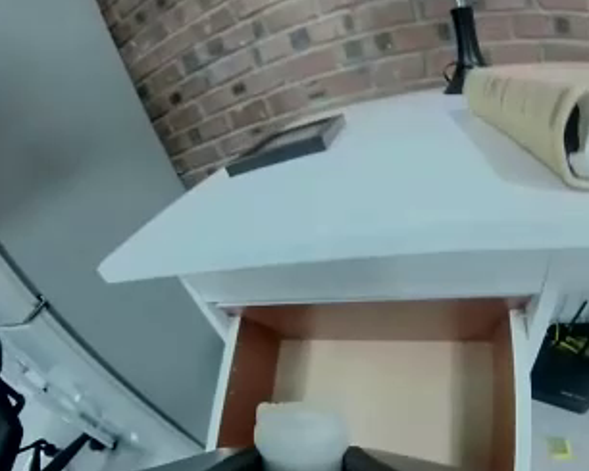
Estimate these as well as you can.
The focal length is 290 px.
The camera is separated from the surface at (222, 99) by 74 cm.
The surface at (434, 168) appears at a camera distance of 17 cm.
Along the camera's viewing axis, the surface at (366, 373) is 32 cm out.
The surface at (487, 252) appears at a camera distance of 16 cm.
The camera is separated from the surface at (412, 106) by 40 cm.
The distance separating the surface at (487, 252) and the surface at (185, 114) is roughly 83 cm.
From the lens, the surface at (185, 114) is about 79 cm away.
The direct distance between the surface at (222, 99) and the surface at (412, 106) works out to 51 cm.
